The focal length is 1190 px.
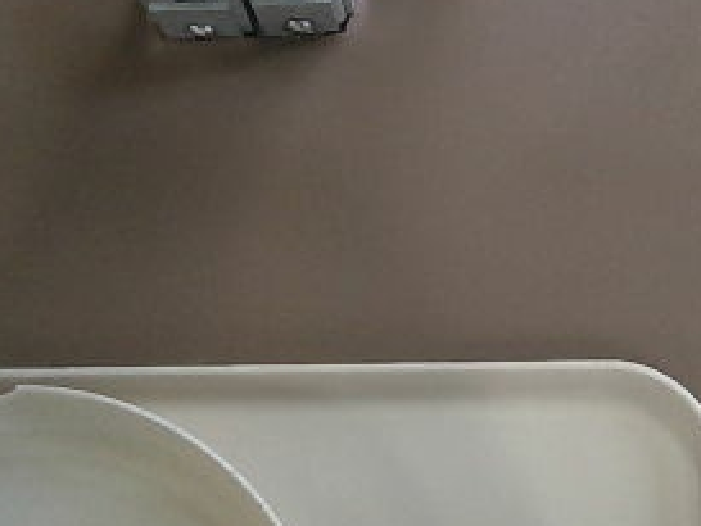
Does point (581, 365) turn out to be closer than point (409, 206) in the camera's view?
Yes

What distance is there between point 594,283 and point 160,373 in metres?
0.140

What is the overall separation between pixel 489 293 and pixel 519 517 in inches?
2.82

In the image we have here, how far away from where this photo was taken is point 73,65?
420 mm

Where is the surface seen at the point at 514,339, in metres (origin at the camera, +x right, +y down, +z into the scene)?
(0.052, 0.025, 0.374)

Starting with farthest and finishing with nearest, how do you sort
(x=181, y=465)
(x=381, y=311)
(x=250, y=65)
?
(x=250, y=65) → (x=381, y=311) → (x=181, y=465)

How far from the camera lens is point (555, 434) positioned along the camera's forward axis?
14.29 inches

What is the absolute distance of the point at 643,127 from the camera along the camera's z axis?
388 mm

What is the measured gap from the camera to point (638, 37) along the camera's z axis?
0.396 metres

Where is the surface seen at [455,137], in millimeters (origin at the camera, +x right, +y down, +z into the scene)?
(35, -42, 395)

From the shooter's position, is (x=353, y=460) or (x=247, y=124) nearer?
(x=353, y=460)

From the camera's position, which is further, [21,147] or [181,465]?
[21,147]

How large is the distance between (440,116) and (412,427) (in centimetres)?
10.5

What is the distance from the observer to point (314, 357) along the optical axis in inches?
15.01

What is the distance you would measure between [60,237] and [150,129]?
1.83 inches

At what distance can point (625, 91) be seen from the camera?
0.392m

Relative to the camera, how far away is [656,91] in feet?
1.281

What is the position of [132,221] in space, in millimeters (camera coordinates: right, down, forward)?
(-72, -13, 402)

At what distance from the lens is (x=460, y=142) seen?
1.294ft

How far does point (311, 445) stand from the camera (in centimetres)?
37.2

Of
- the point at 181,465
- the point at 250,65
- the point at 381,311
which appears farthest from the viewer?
the point at 250,65

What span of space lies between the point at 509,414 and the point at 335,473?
0.188 ft

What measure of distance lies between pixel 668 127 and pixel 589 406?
98 mm
